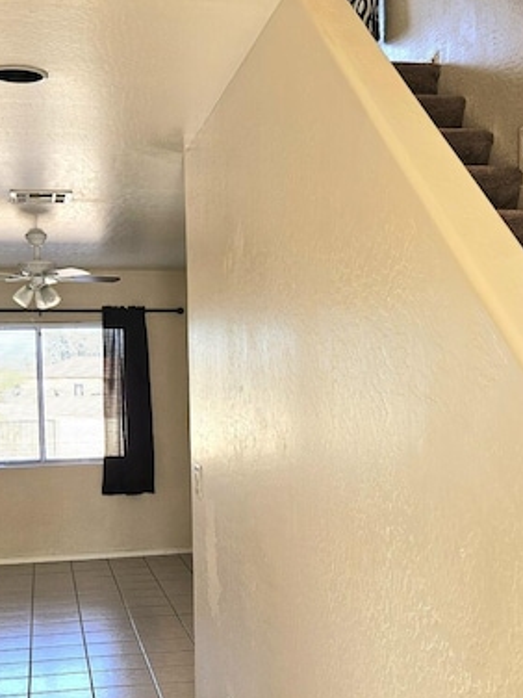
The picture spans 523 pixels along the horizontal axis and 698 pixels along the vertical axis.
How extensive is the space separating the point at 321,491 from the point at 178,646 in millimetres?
3503

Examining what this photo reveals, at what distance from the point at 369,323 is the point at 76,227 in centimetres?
426

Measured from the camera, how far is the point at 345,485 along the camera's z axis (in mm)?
1942

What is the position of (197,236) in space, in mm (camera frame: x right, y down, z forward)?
(-238, -409, 3620)

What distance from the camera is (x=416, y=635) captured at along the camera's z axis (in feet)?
5.17

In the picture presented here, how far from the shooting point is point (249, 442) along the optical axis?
111 inches

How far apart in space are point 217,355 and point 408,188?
1.78 metres

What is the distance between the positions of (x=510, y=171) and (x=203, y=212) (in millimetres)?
1073

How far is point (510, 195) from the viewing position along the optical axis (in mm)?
3284

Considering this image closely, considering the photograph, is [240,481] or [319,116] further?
[240,481]

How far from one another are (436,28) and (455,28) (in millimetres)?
186

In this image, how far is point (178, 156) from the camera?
3974 mm

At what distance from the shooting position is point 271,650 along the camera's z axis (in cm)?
259

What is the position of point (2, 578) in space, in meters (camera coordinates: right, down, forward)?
(-2.00, 1.77, 7.30)

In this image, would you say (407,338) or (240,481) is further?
(240,481)

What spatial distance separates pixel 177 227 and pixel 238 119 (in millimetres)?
3113

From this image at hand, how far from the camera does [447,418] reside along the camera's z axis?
1.44 meters

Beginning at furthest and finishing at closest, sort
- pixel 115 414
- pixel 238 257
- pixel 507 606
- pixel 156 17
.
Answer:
pixel 115 414 > pixel 238 257 > pixel 156 17 > pixel 507 606

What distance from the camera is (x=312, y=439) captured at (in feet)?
7.13

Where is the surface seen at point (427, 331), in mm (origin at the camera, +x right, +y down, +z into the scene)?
(259, -25, 1516)

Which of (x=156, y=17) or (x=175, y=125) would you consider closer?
(x=156, y=17)

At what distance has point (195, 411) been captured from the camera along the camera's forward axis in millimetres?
3714

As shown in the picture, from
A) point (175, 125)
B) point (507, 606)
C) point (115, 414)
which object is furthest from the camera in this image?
point (115, 414)
